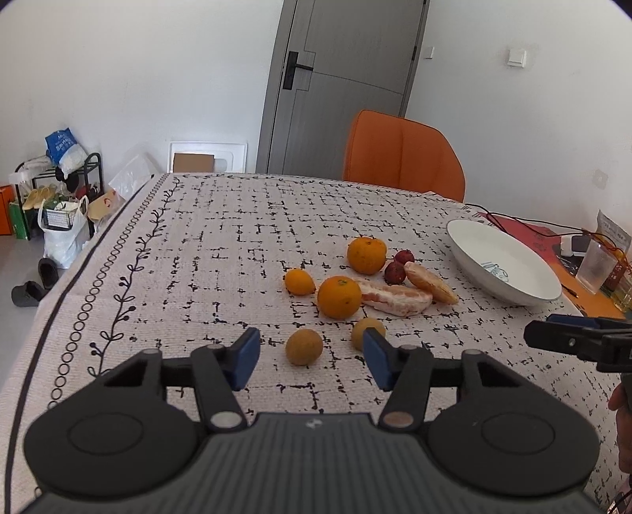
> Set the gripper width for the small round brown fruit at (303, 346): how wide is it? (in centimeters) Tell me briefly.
Maybe 2.7 centimetres.
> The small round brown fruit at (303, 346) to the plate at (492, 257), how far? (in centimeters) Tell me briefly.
Somewhere around 37.1 centimetres.
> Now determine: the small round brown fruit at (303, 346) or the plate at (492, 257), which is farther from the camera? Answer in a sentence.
The more distant is the plate.
